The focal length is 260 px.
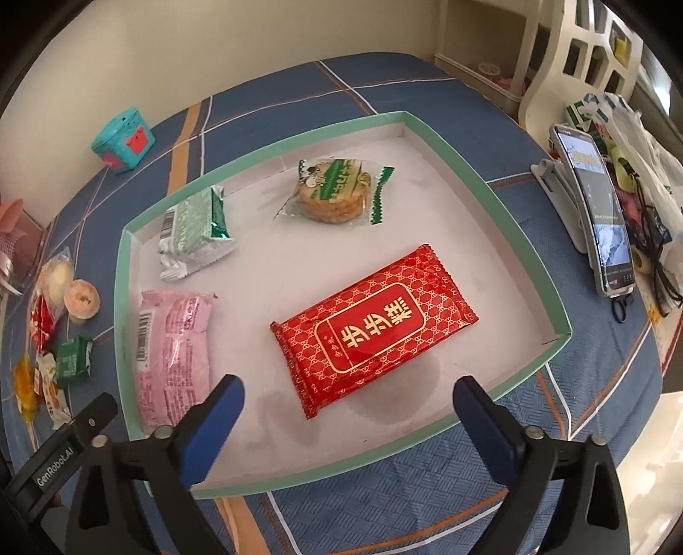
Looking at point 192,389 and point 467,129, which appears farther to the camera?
point 467,129

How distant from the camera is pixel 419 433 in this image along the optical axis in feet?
0.386

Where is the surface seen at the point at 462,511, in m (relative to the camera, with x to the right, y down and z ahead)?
(0.070, 0.127, 0.109)

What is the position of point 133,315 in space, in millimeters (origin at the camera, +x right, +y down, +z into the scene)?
(-174, 12, 163)

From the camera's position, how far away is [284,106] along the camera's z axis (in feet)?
0.825

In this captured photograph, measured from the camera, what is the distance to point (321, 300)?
0.532 feet

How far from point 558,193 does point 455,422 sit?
24.4cm

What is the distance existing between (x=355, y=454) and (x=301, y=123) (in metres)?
0.300

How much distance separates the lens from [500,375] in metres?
0.137

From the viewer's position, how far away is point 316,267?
170 millimetres

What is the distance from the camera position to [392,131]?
0.205 m

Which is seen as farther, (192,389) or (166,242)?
(166,242)

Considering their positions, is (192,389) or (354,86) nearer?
(192,389)

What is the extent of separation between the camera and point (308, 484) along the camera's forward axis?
0.413ft

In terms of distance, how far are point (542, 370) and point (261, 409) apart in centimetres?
18.4

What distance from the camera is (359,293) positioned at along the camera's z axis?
150 millimetres

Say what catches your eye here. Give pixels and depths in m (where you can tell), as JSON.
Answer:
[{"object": "pale green packet", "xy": [194, 226], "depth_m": 0.161}, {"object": "wrapped biscuit", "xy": [337, 192], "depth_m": 0.164}, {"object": "red packet", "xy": [376, 328], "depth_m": 0.142}, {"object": "pink packet", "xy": [175, 354], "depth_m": 0.124}, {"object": "mint-green tray", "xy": [504, 205]}, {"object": "stand", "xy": [562, 201], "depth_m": 0.179}]

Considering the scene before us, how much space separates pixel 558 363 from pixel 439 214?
0.141 m
